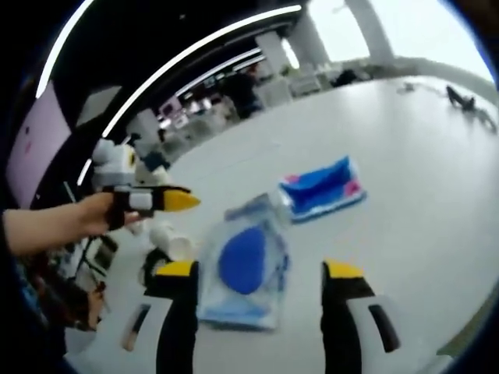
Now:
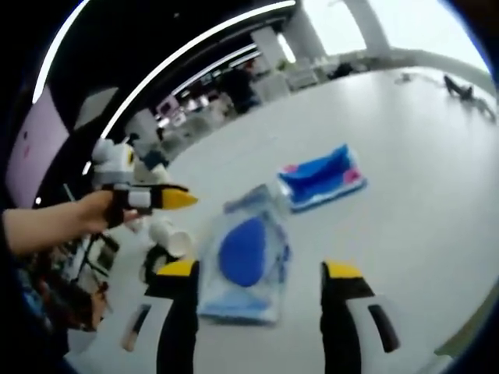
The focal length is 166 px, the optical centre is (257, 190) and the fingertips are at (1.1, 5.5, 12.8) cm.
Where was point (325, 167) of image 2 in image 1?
[326, 179]
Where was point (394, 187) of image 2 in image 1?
[393, 199]
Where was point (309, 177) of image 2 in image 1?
[310, 188]
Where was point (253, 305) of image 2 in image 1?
[252, 312]
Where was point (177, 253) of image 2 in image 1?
[177, 258]
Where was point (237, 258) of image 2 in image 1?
[237, 266]
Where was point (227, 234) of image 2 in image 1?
[227, 242]
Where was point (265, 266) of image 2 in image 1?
[265, 274]
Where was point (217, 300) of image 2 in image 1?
[216, 306]
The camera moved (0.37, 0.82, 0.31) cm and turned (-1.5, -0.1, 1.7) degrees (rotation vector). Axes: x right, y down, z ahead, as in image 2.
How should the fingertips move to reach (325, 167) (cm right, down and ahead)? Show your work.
Match in image 1: (326, 179)
Lens distortion: small
Corrected for the turn = (326, 179) rotated by (1.5, 0.1, -1.7) degrees = (326, 173)
Disparity in y = 173 - 167 = 6 px, too small to triangulate
Estimated depth ≈ 25.3 cm
Right of the camera ≈ 11.1 cm
Down from the camera ≈ -3.6 cm
Offset = (right, down, depth) - fingertips = (11.1, -3.6, 25.3) - (1.1, 5.5, 12.8) = (10.0, -9.1, 12.5) cm
Between the fingers? no
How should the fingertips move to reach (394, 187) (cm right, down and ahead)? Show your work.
Match in image 1: (393, 199)
Lens distortion: too large to triangulate
Estimated depth ≈ 18.7 cm
Right of the camera ≈ 20.6 cm
Down from the camera ≈ -0.4 cm
Offset = (right, down, depth) - fingertips = (20.6, -0.4, 18.7) - (1.1, 5.5, 12.8) = (19.5, -5.9, 5.9) cm
Between the fingers? no
